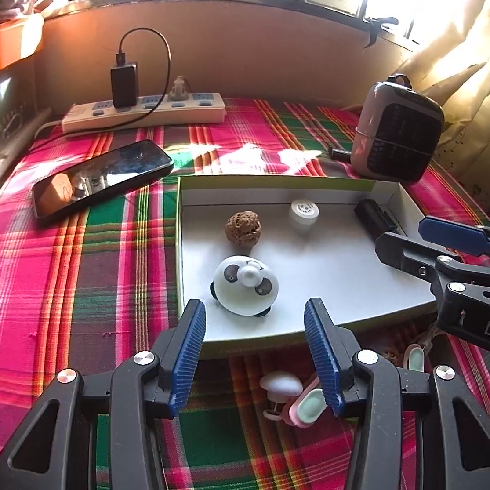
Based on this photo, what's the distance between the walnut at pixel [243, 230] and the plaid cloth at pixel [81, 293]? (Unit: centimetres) 13.6 cm
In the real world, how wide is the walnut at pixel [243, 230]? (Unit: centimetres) 2.8 cm
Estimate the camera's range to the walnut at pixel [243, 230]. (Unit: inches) 8.2 in
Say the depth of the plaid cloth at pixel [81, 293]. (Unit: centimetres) 17.3 cm
